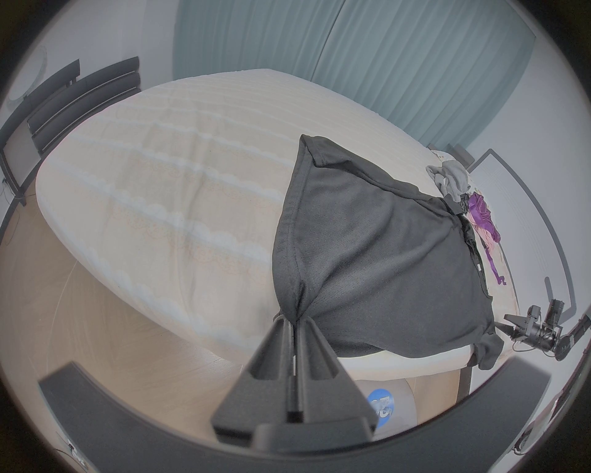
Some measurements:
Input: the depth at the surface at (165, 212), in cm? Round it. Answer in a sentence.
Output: The camera is separated from the surface at (165, 212) by 13 cm.
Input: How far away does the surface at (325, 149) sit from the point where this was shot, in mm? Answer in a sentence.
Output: The range from the camera to the surface at (325, 149) is 246 mm.
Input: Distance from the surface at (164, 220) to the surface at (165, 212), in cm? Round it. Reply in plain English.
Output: Straight-line distance, the surface at (165, 212) to the surface at (164, 220): 1 cm.
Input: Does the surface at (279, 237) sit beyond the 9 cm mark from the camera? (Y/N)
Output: Y
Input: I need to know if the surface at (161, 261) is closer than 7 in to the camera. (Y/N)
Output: Y
